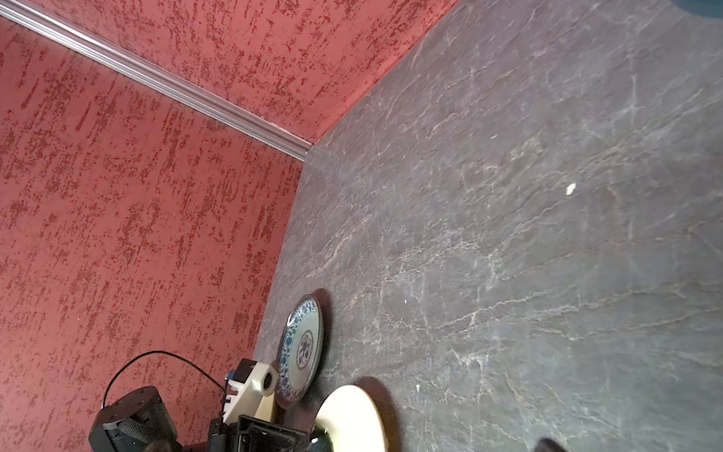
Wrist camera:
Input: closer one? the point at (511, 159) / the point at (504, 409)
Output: the point at (504, 409)
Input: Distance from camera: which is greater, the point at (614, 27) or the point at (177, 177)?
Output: the point at (177, 177)
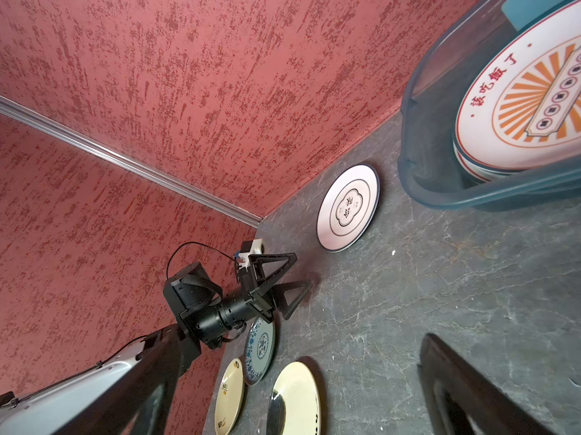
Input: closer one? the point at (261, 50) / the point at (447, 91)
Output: the point at (447, 91)
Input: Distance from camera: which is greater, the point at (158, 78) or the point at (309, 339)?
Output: the point at (158, 78)
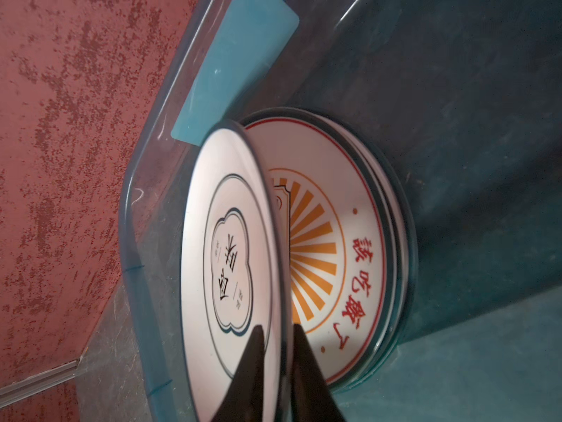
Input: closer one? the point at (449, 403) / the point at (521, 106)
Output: the point at (521, 106)
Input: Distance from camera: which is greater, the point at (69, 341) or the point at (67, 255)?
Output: the point at (69, 341)
